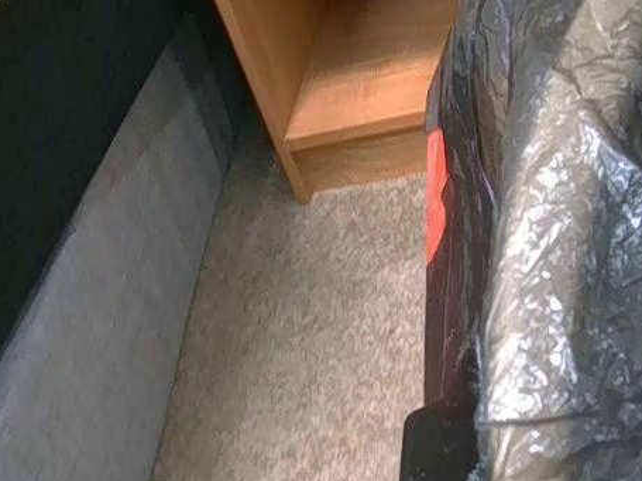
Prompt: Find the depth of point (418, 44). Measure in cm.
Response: 76.3

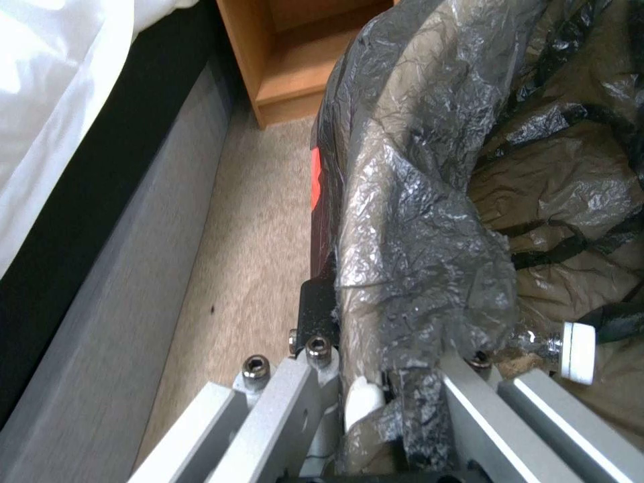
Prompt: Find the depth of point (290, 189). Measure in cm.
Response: 75.1

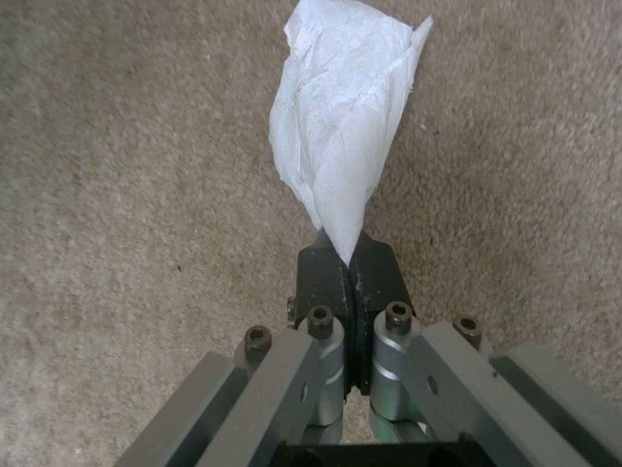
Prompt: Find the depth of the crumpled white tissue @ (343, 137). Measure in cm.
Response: 12.1

